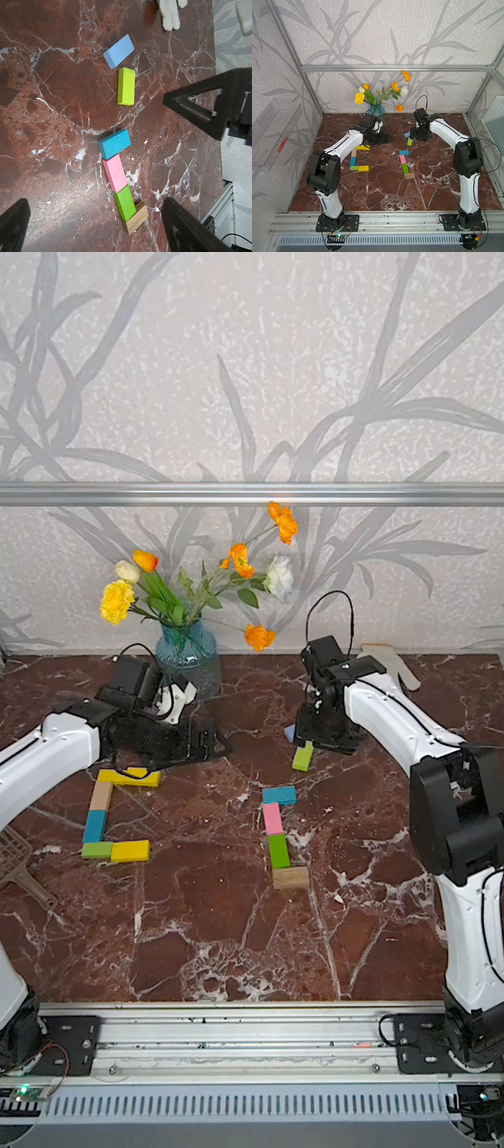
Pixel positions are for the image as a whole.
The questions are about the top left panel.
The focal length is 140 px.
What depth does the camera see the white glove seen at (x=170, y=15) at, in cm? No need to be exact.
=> Approx. 37 cm.
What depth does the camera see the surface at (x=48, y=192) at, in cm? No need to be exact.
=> Approx. 18 cm.
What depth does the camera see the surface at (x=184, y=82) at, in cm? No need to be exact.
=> Approx. 43 cm.
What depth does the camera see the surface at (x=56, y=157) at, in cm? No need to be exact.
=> Approx. 19 cm.
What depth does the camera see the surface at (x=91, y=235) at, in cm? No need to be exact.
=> Approx. 24 cm.
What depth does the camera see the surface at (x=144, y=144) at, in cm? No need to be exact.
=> Approx. 33 cm.
